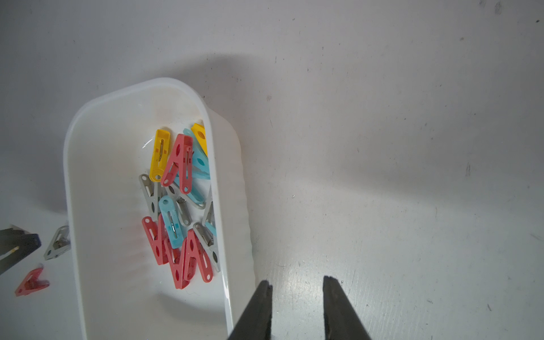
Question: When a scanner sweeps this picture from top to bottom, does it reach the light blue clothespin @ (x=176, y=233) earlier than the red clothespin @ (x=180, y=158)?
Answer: no

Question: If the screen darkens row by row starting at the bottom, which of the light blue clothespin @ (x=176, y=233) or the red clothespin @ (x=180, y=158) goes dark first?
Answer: the light blue clothespin

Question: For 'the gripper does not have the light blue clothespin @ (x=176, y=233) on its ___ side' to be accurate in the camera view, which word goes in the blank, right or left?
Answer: right

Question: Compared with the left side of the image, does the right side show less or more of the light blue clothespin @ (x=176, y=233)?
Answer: less

